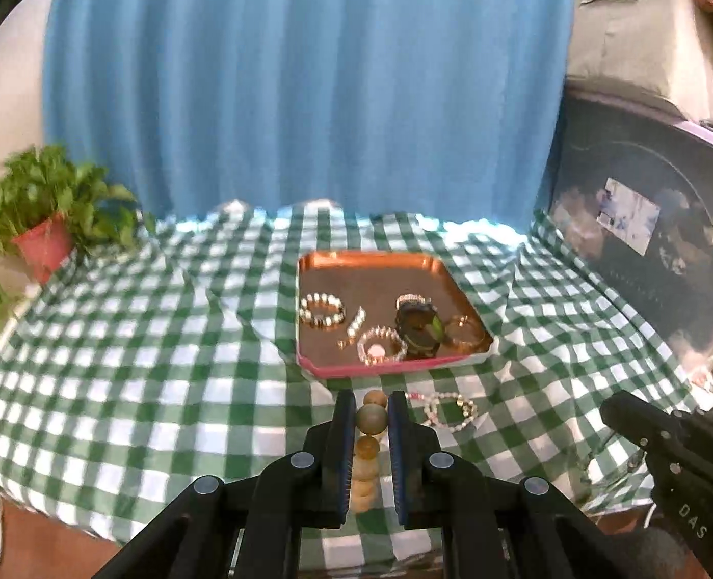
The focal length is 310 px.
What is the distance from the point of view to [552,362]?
1.188 feet

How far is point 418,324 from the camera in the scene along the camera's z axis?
385 millimetres

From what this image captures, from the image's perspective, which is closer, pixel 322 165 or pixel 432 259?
pixel 432 259

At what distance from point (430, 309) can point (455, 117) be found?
1.394ft

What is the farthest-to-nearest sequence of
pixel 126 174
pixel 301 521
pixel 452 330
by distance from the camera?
1. pixel 126 174
2. pixel 452 330
3. pixel 301 521

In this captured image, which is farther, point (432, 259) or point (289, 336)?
point (432, 259)

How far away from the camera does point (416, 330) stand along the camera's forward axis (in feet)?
1.243

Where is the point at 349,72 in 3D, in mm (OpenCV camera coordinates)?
(-18, -437, 517)

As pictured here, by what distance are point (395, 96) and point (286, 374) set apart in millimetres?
533

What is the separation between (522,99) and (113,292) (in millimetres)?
902

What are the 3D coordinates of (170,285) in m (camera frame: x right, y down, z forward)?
(-0.308, -0.013, 0.455)

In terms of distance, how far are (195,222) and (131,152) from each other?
9.35 inches

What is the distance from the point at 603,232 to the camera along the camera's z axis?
20.53 inches

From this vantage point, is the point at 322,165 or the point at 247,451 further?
the point at 322,165

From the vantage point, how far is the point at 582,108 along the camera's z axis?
1.638 feet

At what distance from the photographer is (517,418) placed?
0.985 ft

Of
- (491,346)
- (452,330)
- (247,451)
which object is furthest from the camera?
(452,330)

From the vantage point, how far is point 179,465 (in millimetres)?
229

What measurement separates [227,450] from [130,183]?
622mm

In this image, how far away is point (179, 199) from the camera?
596mm

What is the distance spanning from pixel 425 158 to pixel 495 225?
300 mm

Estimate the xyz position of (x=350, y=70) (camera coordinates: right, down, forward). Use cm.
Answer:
(-1.7, -44.0, 51.6)

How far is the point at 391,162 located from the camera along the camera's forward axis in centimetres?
61.1
